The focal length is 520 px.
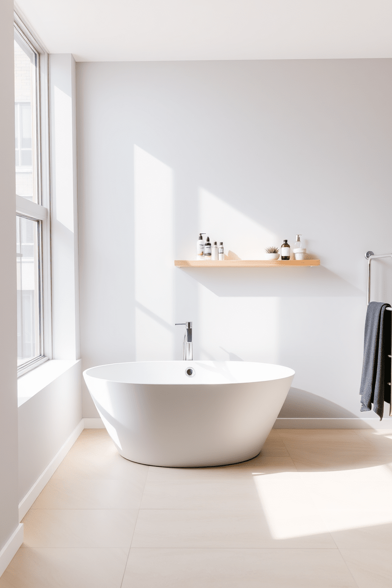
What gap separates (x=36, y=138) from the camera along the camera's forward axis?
3655 millimetres

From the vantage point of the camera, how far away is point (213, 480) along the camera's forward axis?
286 centimetres

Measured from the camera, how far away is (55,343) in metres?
3.75

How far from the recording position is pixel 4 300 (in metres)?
2.02

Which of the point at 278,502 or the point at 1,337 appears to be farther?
the point at 278,502

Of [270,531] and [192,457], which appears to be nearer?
[270,531]

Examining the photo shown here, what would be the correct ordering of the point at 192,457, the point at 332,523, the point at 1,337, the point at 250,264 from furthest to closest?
the point at 250,264 → the point at 192,457 → the point at 332,523 → the point at 1,337

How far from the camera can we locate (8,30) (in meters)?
2.11

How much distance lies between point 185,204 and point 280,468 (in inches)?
78.5

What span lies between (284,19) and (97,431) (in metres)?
3.07

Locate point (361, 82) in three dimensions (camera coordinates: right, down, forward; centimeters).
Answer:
(121, -155, 384)

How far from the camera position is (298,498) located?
263 centimetres

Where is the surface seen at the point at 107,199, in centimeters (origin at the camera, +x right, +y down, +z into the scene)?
(-67, -71, 389)

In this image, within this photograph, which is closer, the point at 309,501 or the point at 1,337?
the point at 1,337

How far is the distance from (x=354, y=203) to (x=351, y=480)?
200 centimetres

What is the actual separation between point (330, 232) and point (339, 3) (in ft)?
4.86

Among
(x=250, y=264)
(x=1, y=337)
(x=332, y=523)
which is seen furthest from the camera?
(x=250, y=264)

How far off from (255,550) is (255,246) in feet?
7.45

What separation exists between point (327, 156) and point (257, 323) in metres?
1.34

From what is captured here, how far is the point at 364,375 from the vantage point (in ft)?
11.7

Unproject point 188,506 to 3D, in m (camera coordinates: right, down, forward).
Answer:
(-0.04, 1.06, 2.53)

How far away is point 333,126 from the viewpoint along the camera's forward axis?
3.85m

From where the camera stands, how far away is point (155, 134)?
386 cm
